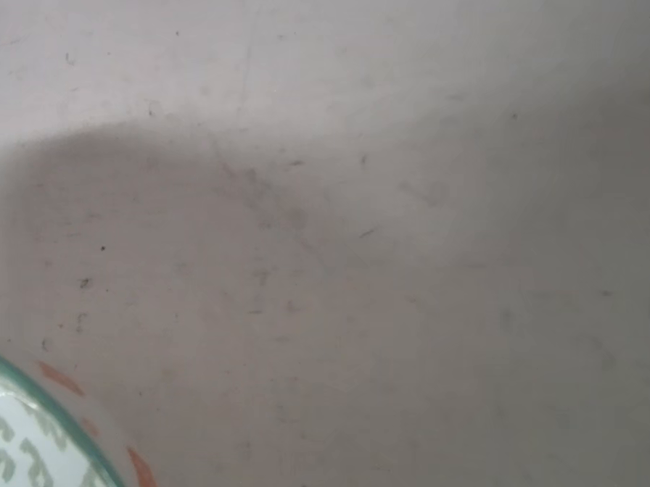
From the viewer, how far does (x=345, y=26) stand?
0.423 feet

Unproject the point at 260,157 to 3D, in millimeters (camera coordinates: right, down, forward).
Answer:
(-17, -20, 127)

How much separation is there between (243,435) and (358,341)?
3.7 centimetres

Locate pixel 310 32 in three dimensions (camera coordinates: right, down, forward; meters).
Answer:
(-0.005, -0.048, 0.129)

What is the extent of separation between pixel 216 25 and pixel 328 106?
36 mm

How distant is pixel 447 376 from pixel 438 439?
14 mm

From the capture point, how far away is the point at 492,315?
123mm

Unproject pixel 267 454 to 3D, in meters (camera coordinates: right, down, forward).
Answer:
(-0.015, 0.051, 0.122)

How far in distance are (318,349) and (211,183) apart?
0.048 m

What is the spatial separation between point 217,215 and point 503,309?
68 mm

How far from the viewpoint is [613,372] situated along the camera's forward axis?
0.121 metres

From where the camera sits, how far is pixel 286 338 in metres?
0.124

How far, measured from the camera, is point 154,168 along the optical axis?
0.128 metres

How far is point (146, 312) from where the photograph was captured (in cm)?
12.5

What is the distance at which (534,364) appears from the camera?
12.2 cm

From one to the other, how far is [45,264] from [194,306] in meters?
0.048

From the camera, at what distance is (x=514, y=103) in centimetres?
12.6

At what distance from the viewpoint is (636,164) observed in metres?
0.125
